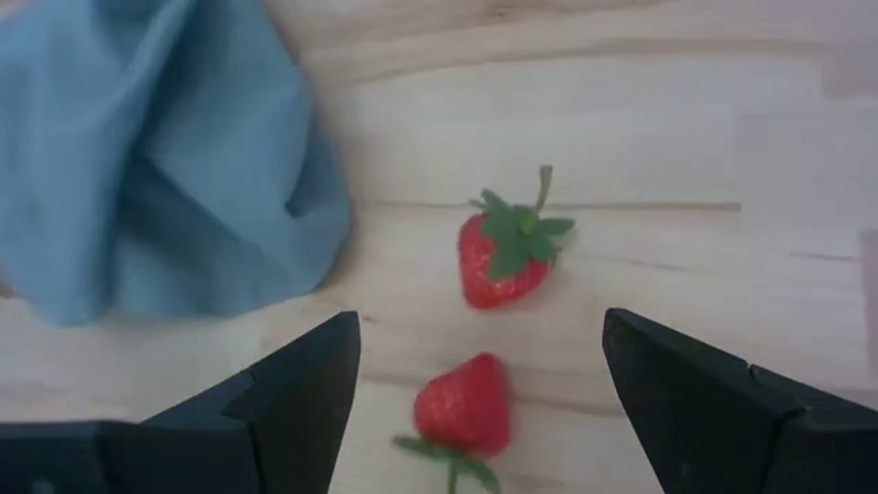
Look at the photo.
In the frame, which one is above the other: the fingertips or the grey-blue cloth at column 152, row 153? the grey-blue cloth at column 152, row 153
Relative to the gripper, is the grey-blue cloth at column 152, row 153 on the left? yes
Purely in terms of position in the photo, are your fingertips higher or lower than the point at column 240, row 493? higher
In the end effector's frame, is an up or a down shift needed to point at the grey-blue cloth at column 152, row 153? up
